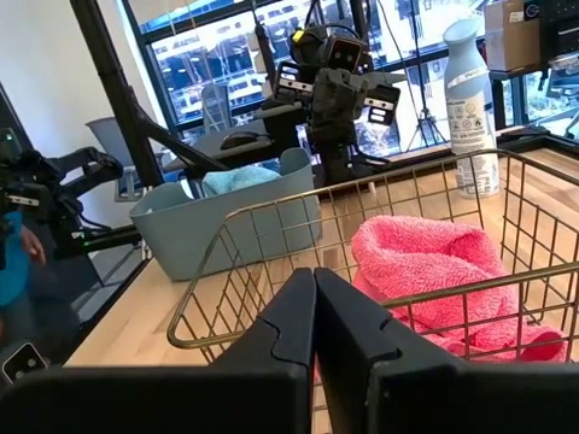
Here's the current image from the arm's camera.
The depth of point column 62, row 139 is 296.4 centimeters.
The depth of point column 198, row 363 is 39.4 centimeters.
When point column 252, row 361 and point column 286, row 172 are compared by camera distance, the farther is point column 286, row 172.
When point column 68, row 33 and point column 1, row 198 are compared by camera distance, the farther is point column 68, row 33.
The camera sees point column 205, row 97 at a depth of 345.5 centimeters.
